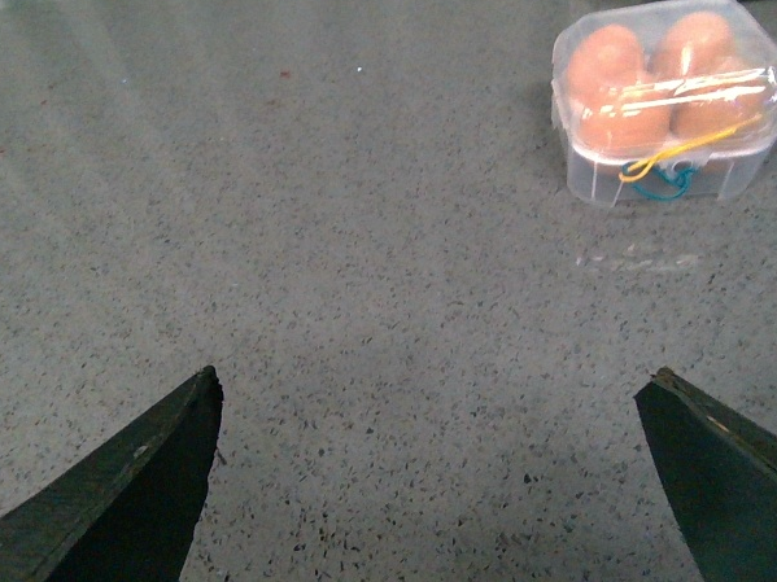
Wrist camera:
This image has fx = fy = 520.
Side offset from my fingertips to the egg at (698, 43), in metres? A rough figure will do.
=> Right 0.16 metres
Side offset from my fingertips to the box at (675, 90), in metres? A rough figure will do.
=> Right 0.13 metres
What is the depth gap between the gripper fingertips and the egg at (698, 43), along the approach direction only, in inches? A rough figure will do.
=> 8 inches
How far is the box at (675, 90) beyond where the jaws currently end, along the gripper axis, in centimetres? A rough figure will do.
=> 18 centimetres
